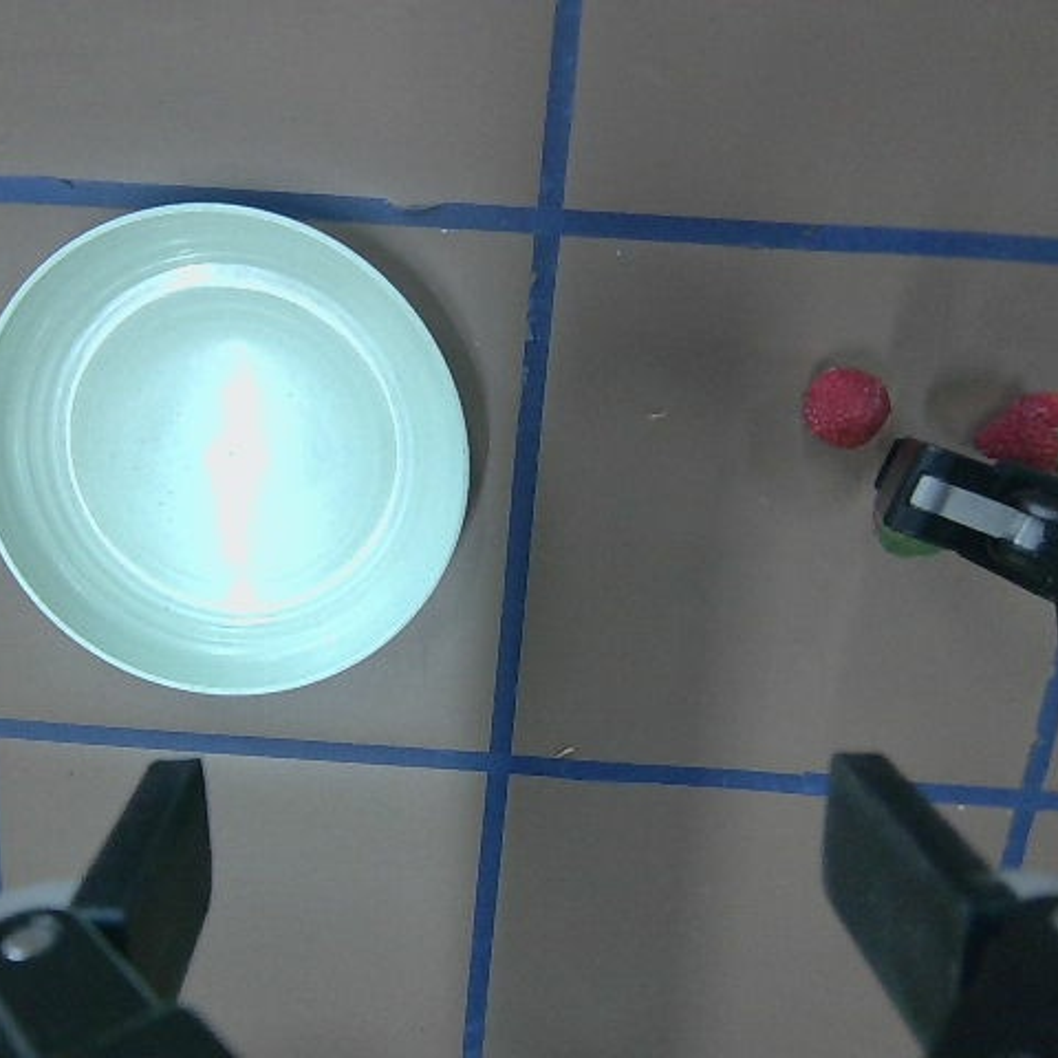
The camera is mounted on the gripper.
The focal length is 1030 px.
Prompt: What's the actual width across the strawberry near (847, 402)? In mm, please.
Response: The strawberry near (847, 402) has a width of 30 mm.

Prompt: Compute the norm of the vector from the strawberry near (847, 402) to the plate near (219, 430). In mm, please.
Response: A string stretched from the strawberry near (847, 402) to the plate near (219, 430) would measure 243 mm.

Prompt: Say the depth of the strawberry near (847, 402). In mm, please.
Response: Seen from the camera, the strawberry near (847, 402) lies at a depth of 384 mm.

